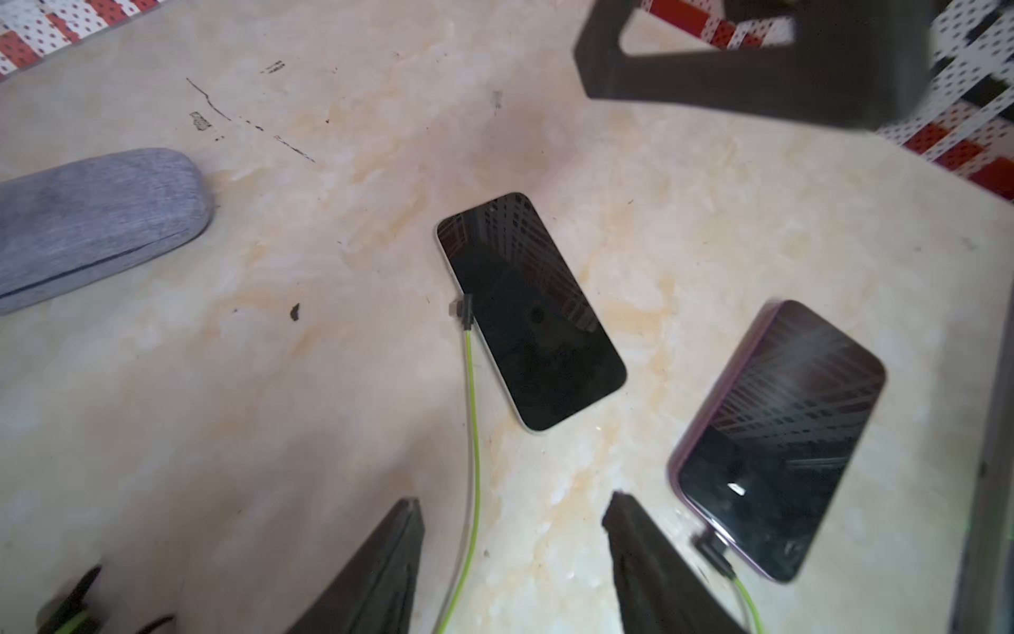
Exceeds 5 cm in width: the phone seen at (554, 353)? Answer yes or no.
Yes.

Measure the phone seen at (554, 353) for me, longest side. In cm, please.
14.4

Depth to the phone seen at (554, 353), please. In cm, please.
21.5

